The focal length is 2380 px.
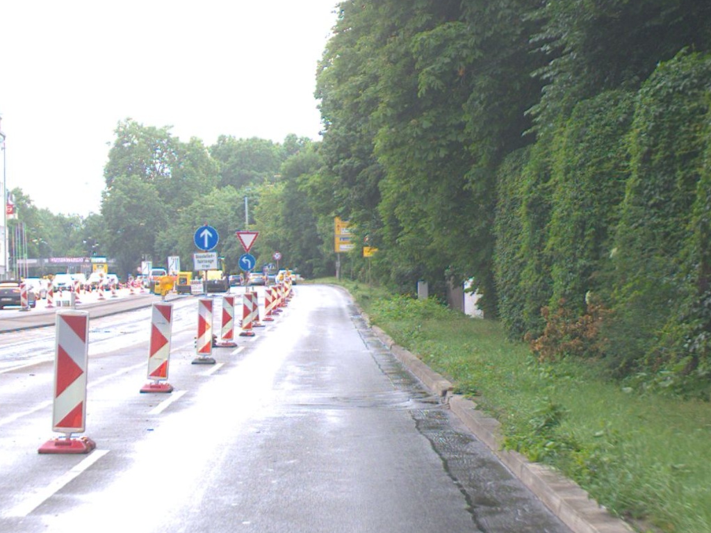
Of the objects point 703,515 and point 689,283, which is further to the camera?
point 689,283

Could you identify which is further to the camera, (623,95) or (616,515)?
(623,95)

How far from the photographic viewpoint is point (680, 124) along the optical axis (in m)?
32.2

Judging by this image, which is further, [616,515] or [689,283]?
[689,283]

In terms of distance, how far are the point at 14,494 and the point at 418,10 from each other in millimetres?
38303

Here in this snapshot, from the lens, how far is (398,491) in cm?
1726

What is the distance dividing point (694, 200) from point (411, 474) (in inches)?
555

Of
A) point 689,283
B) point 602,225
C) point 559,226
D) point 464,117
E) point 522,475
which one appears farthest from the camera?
point 464,117

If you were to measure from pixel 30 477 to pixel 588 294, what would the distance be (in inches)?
781

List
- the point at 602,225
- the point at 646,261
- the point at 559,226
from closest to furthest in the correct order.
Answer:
the point at 646,261, the point at 602,225, the point at 559,226

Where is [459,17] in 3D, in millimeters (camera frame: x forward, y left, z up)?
(51005, -2217, 5290)

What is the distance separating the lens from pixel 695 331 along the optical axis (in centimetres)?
2705

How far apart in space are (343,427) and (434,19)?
28118 millimetres

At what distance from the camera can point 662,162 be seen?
32.6 meters

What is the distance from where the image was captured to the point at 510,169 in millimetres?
49505

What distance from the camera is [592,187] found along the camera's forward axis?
37.1 metres

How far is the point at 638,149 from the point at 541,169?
11484 millimetres

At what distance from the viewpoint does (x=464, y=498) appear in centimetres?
1664

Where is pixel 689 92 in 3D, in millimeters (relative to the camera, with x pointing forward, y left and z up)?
(32345, -4522, 2336)

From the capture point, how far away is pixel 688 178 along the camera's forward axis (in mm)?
32074

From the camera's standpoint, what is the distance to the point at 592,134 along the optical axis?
37.3 m

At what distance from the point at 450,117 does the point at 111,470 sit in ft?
109

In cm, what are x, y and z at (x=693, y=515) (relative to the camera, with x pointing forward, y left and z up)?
(1314, -187, -137)
